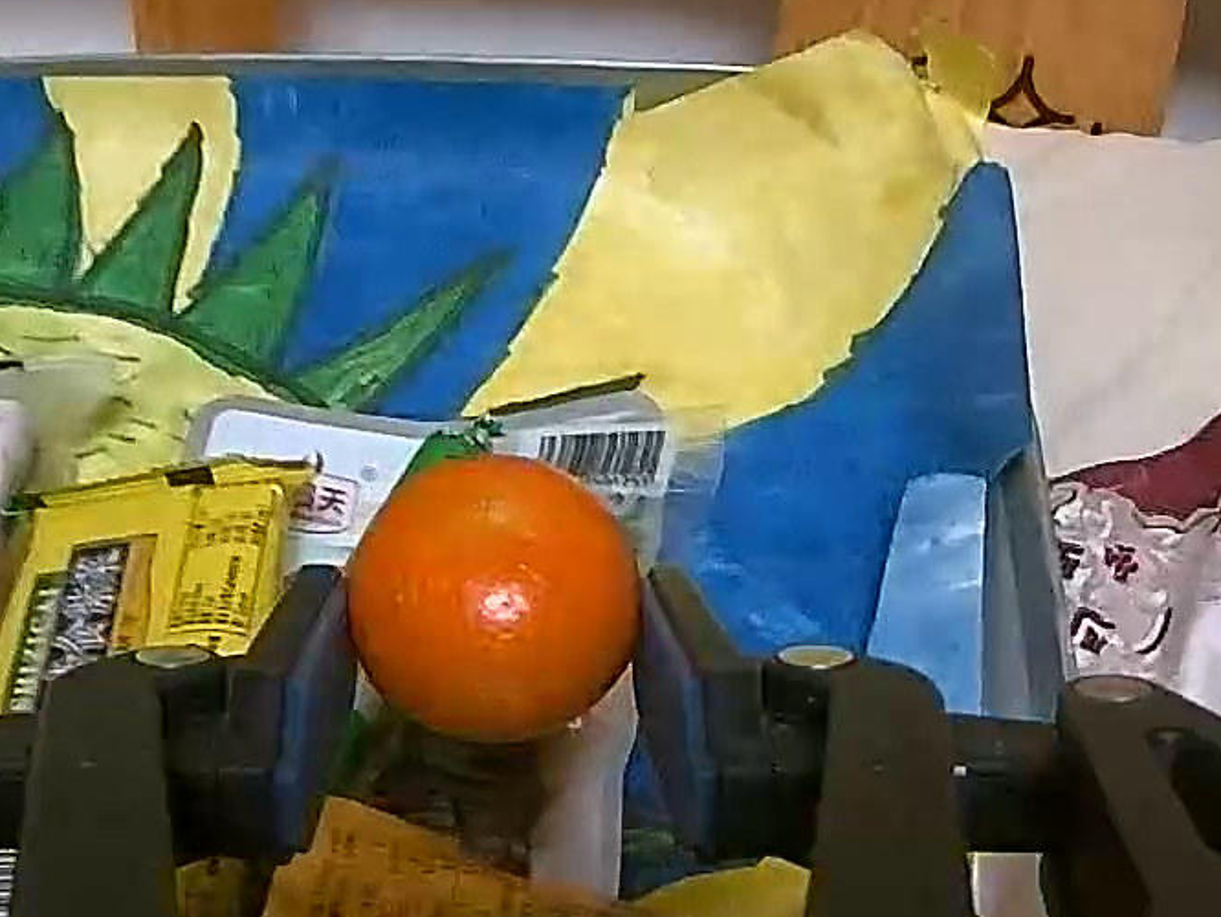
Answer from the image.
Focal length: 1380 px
the small orange fruit located at (494, 584) grasp width ... 0.028 m
camera range to the small orange fruit located at (494, 584) ... 0.125 m
